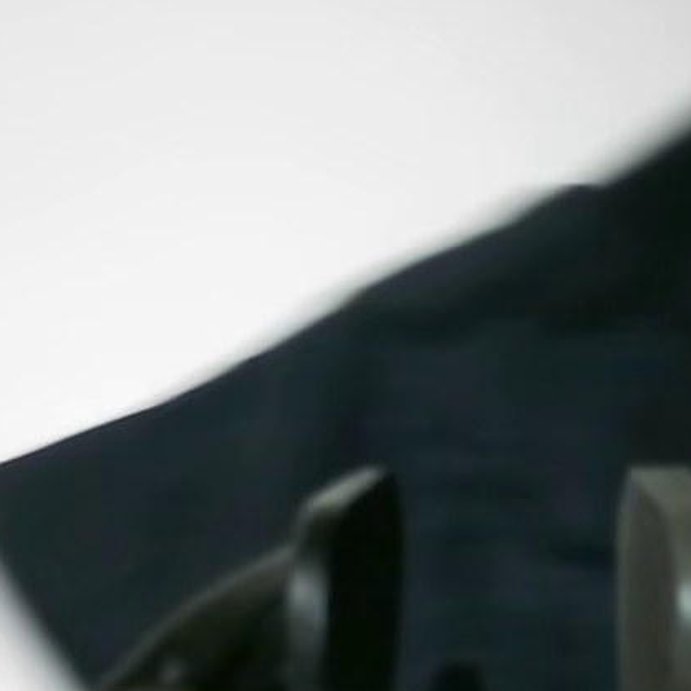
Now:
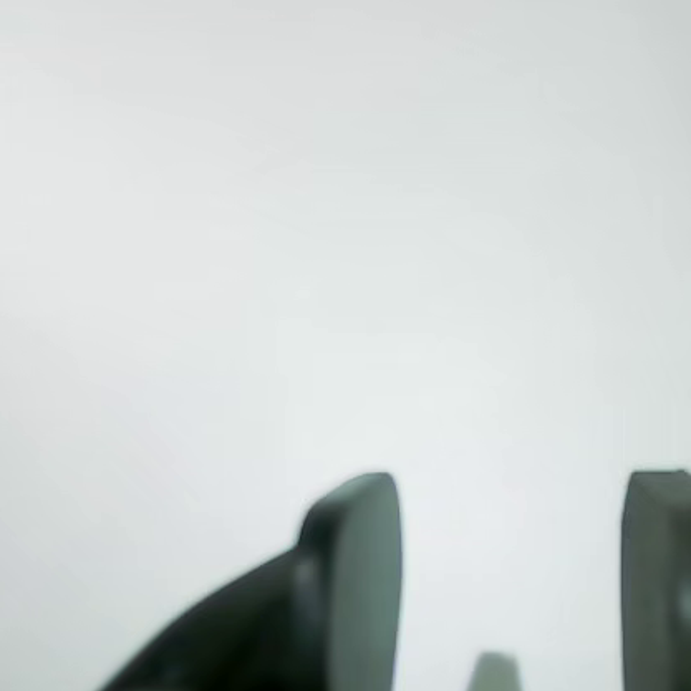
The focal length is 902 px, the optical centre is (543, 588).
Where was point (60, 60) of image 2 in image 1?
out of view
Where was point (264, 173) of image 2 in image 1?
out of view
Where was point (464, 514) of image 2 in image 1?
out of view
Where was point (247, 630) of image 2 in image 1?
on the gripper
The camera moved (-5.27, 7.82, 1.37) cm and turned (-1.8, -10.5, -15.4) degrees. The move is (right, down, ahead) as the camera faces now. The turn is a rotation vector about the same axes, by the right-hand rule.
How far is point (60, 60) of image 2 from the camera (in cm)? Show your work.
Match in image 1: out of view, so can't triangulate
Estimated depth ≈ 23.5 cm
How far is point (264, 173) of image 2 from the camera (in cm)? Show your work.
Match in image 1: out of view, so can't triangulate
Estimated depth ≈ 24.1 cm
